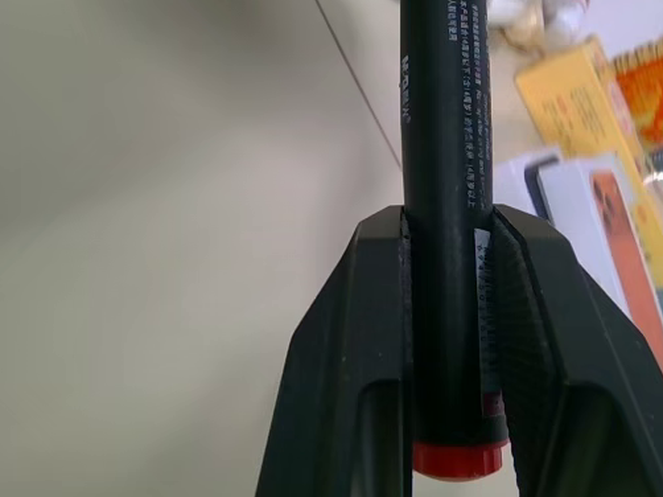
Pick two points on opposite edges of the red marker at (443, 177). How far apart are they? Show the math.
Real span ≈ 1.6 cm
Opposite edges: (405, 179), (490, 176)
Span in pixels = sqrt((490 - 405)^2 + (179 - 176)^2) = 85 px
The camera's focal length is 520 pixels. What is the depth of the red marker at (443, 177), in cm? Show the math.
Depth = focal length * real span / span in pixels = 520 * 1.6 / 85 = 9.8 cm
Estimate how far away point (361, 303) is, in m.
0.07
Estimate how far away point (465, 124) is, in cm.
9.4
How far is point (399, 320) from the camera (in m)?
0.06
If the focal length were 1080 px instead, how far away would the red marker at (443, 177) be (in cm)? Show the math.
Depth = focal length * real span / span in pixels = 1080 * 1.6 / 85 = 20.3 cm
